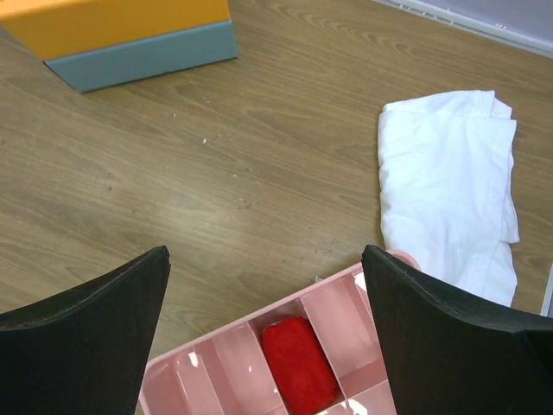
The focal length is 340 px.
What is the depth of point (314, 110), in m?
0.469
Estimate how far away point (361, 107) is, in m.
0.469
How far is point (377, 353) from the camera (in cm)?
40.2
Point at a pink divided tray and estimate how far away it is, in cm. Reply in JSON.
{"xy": [218, 373], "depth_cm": 39.1}
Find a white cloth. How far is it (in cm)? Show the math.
Pixel: (446, 160)
Opposite edges: (381, 201), (511, 197)
Size in pixels = √((511 − 381)² + (201 − 197)²) = 130 px
True size ≈ 16.3 cm
Distance = focal length × true size / size in pixels = 340 × 16.3 / 130 = 42.6 cm
